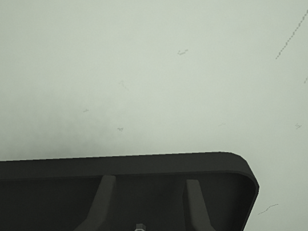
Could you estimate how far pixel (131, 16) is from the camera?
Approximately 8.9 cm
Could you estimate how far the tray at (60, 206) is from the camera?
Approximately 16.1 cm
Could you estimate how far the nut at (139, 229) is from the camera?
Approximately 17.2 cm
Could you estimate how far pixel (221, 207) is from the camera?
Approximately 16.4 cm
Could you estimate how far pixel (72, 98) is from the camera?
Approximately 11.1 cm
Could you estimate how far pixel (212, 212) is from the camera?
Approximately 16.8 cm
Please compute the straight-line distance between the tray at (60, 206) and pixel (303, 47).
Approximately 19.6 cm
